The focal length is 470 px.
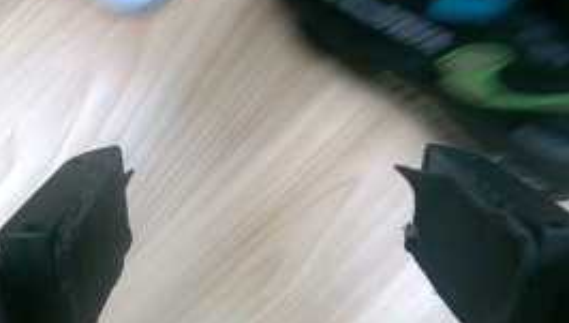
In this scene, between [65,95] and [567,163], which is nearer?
[567,163]

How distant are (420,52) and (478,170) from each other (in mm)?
100

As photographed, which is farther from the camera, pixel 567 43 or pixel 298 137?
pixel 298 137

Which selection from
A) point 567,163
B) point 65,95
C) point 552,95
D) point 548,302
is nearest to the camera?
point 548,302

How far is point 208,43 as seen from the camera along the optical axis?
0.735 feet

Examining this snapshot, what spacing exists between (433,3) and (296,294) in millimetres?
130

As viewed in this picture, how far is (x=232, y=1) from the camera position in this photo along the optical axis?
0.747 feet

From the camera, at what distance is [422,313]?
20.8 cm

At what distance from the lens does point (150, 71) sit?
0.723 feet

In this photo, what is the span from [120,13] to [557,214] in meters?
0.21

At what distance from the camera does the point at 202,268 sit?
0.677 ft

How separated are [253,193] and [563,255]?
14.9 centimetres

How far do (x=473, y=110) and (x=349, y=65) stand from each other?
60 millimetres

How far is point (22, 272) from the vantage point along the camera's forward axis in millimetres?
69

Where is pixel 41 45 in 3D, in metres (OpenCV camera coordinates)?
(-0.119, -0.057, 0.220)

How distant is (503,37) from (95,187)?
0.508ft

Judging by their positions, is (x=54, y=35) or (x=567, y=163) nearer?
(x=567, y=163)

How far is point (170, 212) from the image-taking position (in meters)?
0.21

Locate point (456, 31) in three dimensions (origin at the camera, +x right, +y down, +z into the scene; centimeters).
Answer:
(6.3, -4.8, 18.0)

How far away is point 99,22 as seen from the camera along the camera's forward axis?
0.22m

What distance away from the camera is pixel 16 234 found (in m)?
0.07

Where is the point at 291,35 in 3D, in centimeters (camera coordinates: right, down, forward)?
(0.3, -6.0, 22.6)

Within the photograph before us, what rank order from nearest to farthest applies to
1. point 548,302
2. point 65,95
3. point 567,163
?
point 548,302 → point 567,163 → point 65,95
